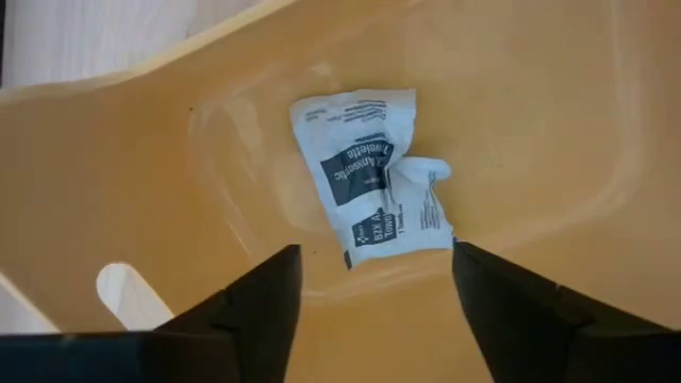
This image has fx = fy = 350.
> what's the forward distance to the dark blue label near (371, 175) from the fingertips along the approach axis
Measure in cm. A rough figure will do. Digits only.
4
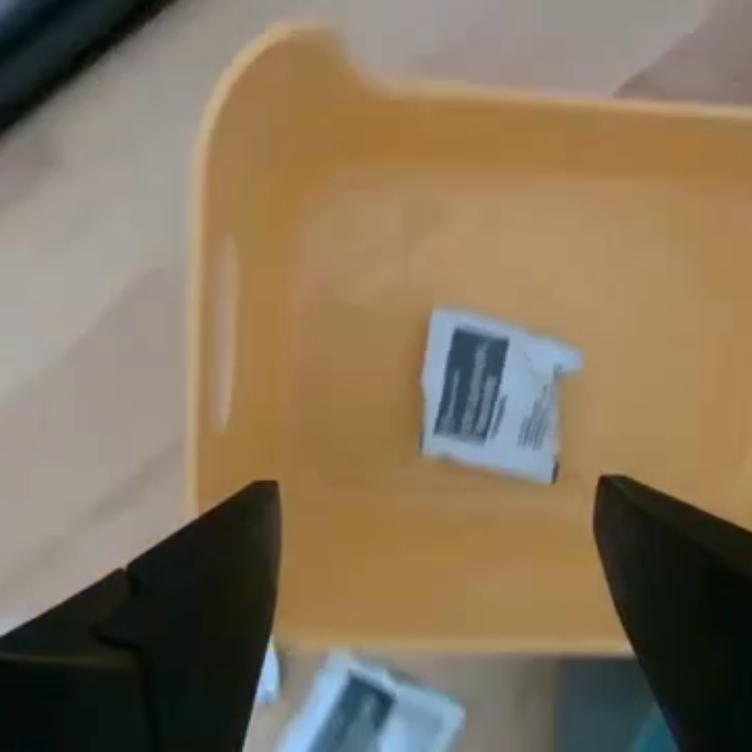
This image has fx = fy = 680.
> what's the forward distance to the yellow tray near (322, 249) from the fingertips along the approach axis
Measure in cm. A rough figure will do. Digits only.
13
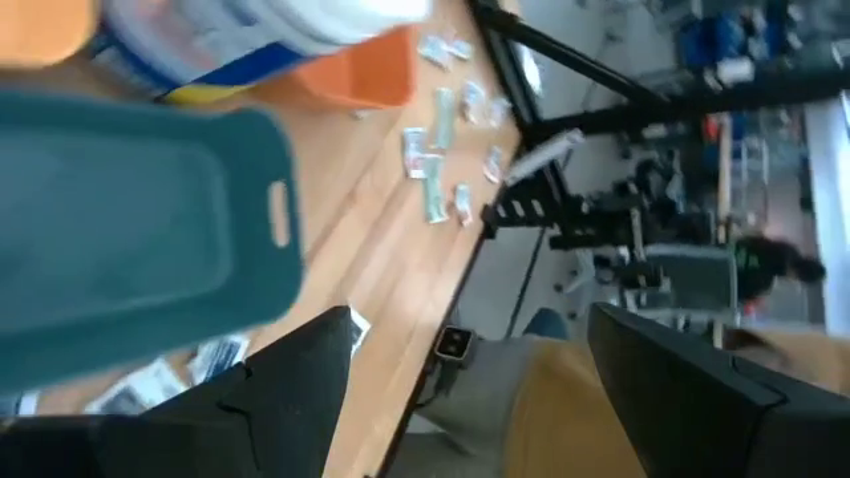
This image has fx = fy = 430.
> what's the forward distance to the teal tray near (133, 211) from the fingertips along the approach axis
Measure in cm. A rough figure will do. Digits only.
17
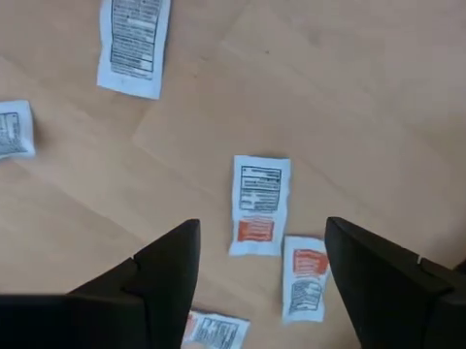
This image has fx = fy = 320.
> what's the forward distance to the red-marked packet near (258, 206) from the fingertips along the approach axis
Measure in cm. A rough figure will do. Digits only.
6
